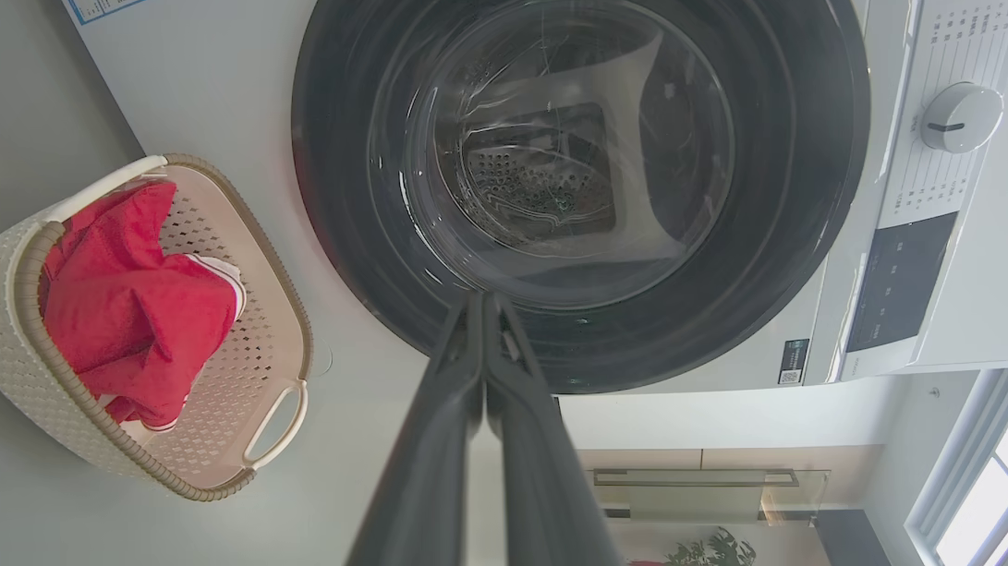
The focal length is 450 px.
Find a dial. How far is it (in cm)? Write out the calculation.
Position in the image: (955, 119)
Opposite edges: (951, 154), (971, 82)
Apparent span = √((971 - 951)² + (154 - 82)²) = 75 px
Real span ≈ 5.2 cm
Depth = focal length × real span / apparent span = 450 × 5.2 / 75 = 31.2 cm
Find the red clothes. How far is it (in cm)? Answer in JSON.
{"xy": [137, 307], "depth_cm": 34.4}
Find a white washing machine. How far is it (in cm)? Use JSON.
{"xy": [214, 58], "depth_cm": 36.9}
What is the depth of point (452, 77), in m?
0.403
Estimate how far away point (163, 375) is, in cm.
35.6
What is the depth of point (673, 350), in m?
0.434
